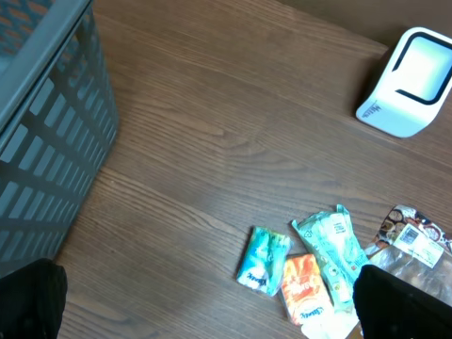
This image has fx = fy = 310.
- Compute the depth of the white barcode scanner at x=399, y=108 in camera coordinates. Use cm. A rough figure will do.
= 41
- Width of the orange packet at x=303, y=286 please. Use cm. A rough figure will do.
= 5
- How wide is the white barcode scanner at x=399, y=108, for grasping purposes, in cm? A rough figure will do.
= 9
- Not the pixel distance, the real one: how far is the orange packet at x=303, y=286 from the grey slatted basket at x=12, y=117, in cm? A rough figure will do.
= 36
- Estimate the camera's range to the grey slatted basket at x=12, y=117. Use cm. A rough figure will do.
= 16
